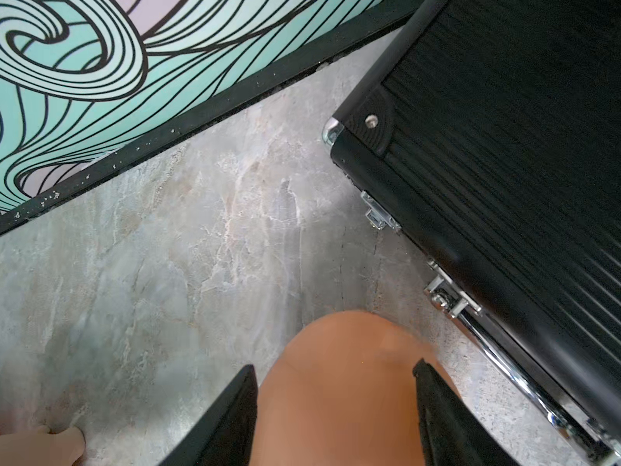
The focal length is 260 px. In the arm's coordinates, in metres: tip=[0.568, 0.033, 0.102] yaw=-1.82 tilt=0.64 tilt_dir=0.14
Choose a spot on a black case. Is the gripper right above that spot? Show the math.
Black case: pixel (555, 162)
Where the gripper would land: (368, 322)
Offset right in the picture ≈ 0.090 m
Offset up in the picture ≈ 0.081 m
Picture right, in the arm's axes = (cos(yaw), sin(yaw)) = (cos(-1.82), sin(-1.82)) = (-0.247, -0.969)
Picture up, in the arm's axes = (-sin(yaw), cos(yaw)) = (0.969, -0.247)
Move = offset right × picture right + offset up × picture up = 0.090 × (-0.247, -0.969) + 0.081 × (0.969, -0.247) = (0.056, -0.107) m
New position = tip + move = (0.568, 0.033) + (0.056, -0.107) = (0.624, -0.074) m
Length of the move = √(0.056² + (-0.107)²) = 0.121 m
Lined up (within 0.02 m)? 0.121 ≥ 0.02, so no
